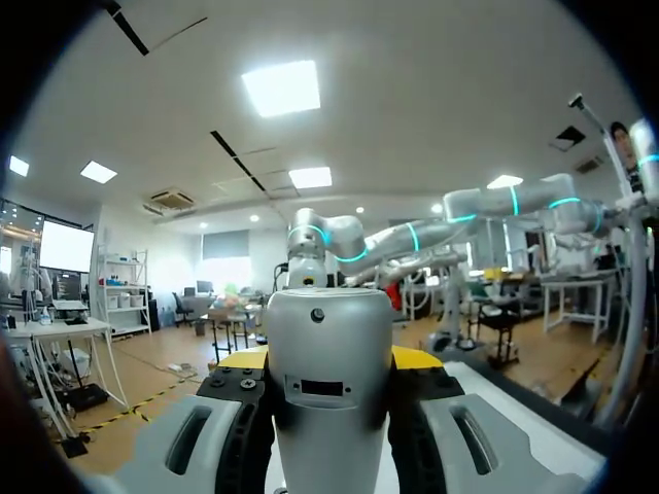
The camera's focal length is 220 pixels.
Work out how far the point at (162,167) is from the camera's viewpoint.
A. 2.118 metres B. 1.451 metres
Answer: A.
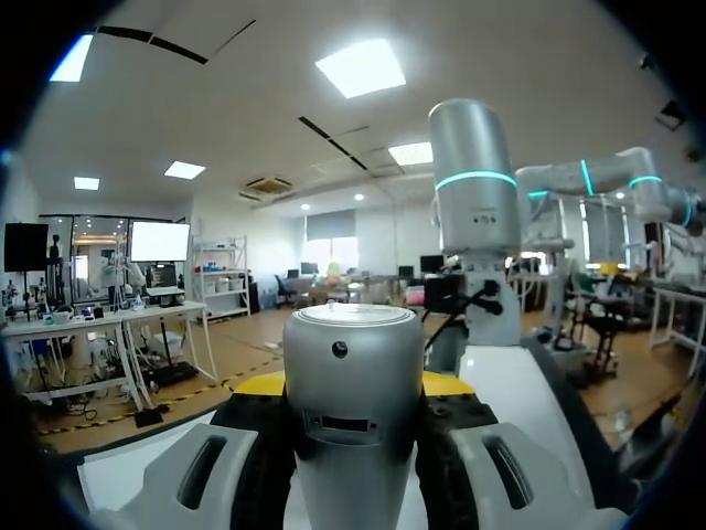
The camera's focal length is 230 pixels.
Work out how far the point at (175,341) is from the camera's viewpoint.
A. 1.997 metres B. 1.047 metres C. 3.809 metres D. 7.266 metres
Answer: A.
